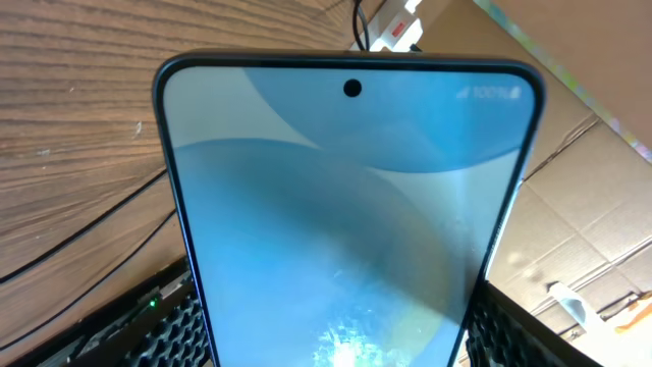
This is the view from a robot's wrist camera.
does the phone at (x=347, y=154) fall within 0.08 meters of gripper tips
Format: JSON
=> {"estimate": true}
